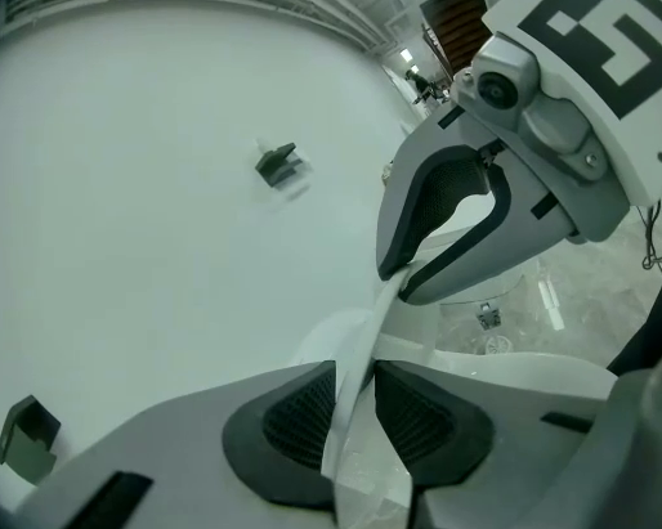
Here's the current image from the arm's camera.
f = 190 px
Input: How far is the surface at (459, 165) from me, looking through this camera, in cm? Just the number.
Output: 9.2
Input: The surface at (304, 264) or the surface at (451, 121), farther from camera?
Output: surface at (304, 264)
Input: Please report the distance between the lens and the surface at (335, 277). Report lengths in cm. Just the number.
Output: 81.2
Input: How far does the surface at (317, 341) sit from the surface at (184, 160), in cm? Just the number.
Output: 66.0
Input: Which of these two is further from the camera: the surface at (317, 341), the surface at (184, 160)?
Output: surface at (184, 160)
